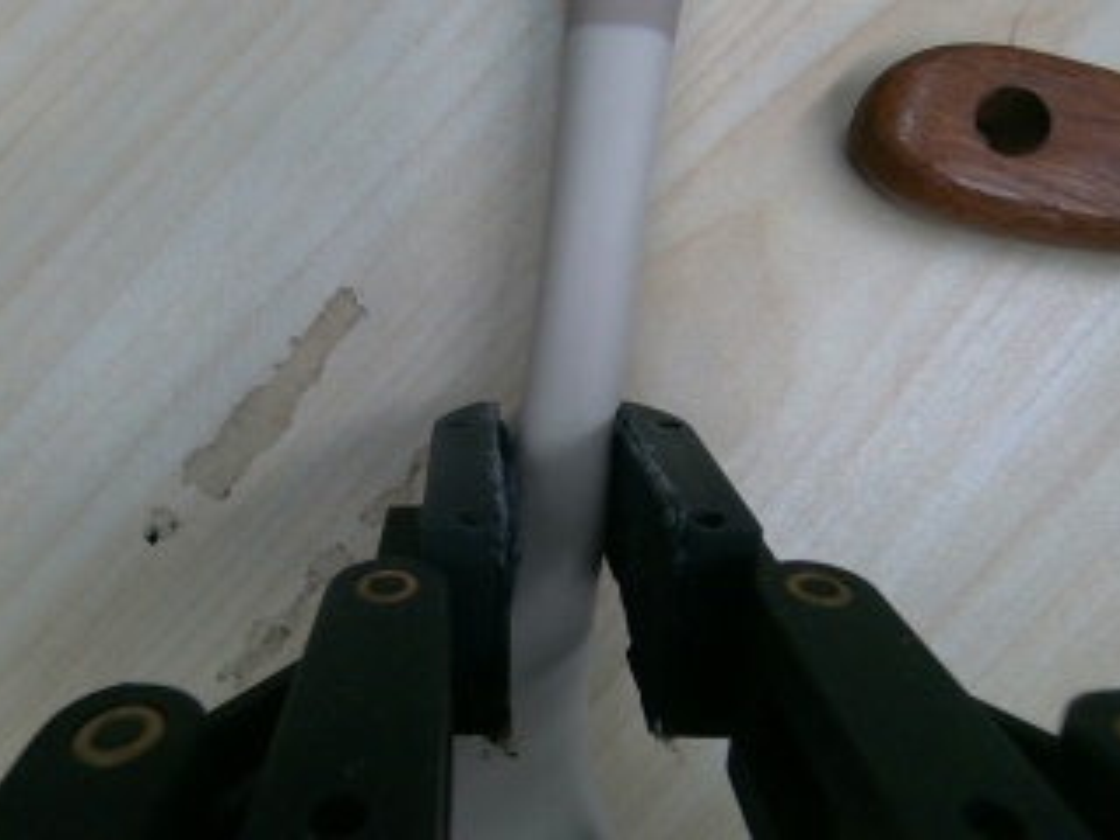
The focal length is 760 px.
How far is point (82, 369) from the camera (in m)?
0.118
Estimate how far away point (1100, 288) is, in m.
0.113
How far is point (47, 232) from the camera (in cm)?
11.7
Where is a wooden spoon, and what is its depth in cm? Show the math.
Position in the image: (1016, 141)
Edges: (1030, 235), (1070, 61)
Size in the image = √((1070 − 1030)² + (235 − 61)²) = 179 px
True size ≈ 2.2 cm
Depth = focal length × true size ÷ size in the image = 760 × 2.2 ÷ 179 = 9.3 cm
